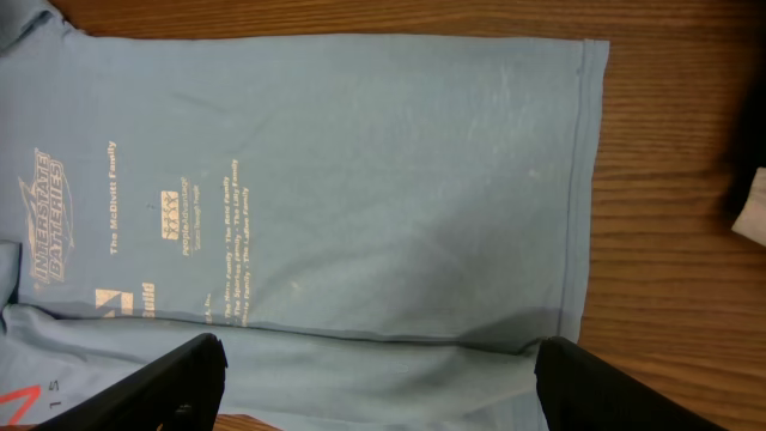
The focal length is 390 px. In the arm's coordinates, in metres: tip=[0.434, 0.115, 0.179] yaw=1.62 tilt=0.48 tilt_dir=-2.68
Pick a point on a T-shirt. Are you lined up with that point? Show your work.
T-shirt: pixel (304, 195)
Going straight down, the gripper lands at: (434, 265)
Offset right in the picture ≈ -0.100 m
Offset up in the picture ≈ 0.051 m
Picture right, in the arm's axes = (cos(yaw), sin(yaw)) = (cos(1.62), sin(1.62)) = (-0.049, 0.999)
Picture up, in the arm's axes = (-sin(yaw), cos(yaw)) = (-0.999, -0.049)
Move = offset right · picture right + offset up · picture up = -0.100 · (-0.049, 0.999) + 0.051 · (-0.999, -0.049) = (-0.046, -0.102) m
Target = tip + move = (0.434, 0.115) + (-0.046, -0.102) = (0.388, 0.013) m
Distance to move = √((-0.046)² + (-0.102)²) = 0.112 m
Lined up (within 0.02 m)? 0.112 ≥ 0.02, so no
